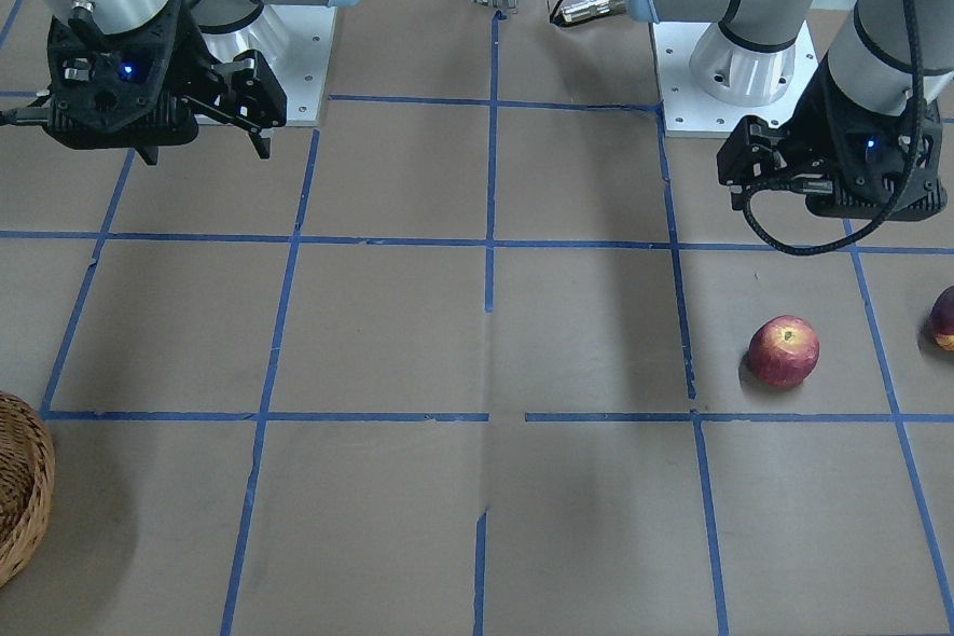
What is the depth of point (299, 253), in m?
0.949
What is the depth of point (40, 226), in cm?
94.5
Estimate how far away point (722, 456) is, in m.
0.840
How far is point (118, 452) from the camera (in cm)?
81.2
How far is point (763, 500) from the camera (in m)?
0.824
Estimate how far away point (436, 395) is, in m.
0.864
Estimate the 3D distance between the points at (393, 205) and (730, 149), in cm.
53.4
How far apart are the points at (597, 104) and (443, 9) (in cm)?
30.5
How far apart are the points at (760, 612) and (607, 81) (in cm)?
74.4
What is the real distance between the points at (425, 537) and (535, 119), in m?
0.602
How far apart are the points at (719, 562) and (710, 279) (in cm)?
34.8
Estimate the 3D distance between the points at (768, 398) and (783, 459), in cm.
7.6
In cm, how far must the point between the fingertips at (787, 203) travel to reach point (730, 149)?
10.1
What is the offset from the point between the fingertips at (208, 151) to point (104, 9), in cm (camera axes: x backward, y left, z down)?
18.9, -2.4, -4.5
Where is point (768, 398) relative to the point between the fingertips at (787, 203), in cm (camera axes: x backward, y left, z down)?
-22.5, -4.9, 19.8
